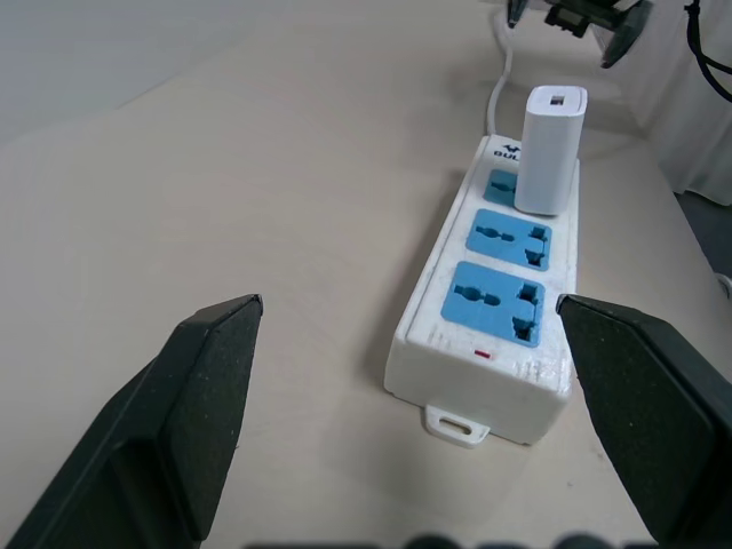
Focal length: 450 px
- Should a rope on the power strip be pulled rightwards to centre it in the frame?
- no
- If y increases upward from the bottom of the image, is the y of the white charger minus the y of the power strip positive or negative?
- positive
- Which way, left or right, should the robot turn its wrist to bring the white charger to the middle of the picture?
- right
